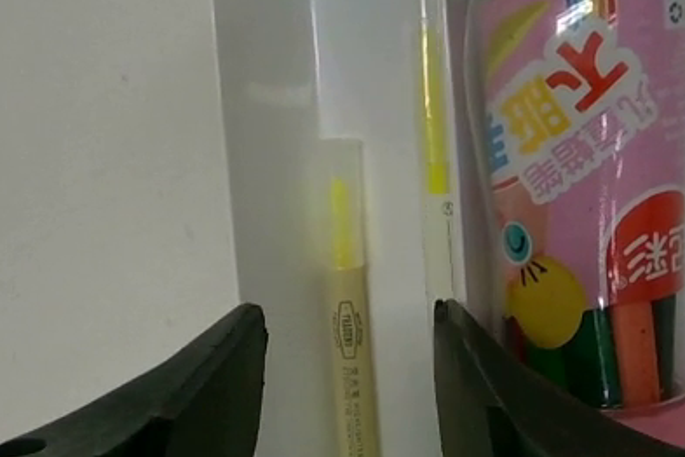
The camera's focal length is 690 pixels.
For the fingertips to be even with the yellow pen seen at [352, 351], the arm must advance 22 mm.
